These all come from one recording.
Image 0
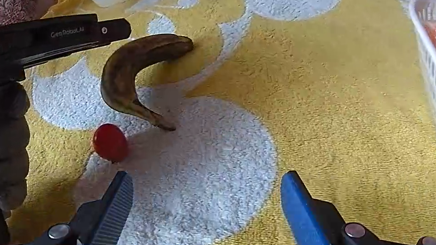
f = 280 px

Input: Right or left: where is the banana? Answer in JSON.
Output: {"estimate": "left"}
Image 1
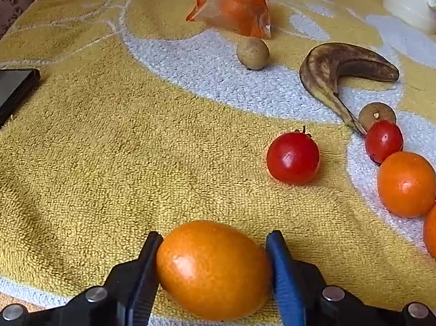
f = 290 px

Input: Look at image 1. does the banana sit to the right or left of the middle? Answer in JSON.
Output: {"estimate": "right"}
